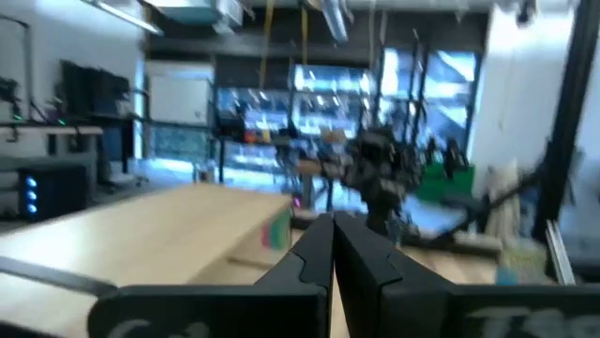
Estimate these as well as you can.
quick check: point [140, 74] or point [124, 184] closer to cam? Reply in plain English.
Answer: The nearer to the camera, of point [140, 74] and point [124, 184], is point [124, 184].
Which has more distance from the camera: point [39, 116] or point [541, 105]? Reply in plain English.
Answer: Of the two, point [541, 105] and point [39, 116], the farther is point [541, 105].
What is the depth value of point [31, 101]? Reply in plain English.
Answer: Point [31, 101] has a depth from the camera of 3.38 meters.
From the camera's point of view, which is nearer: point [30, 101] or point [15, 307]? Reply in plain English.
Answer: Comparing how far point [30, 101] and point [15, 307] are from the camera, the nearer is point [15, 307].
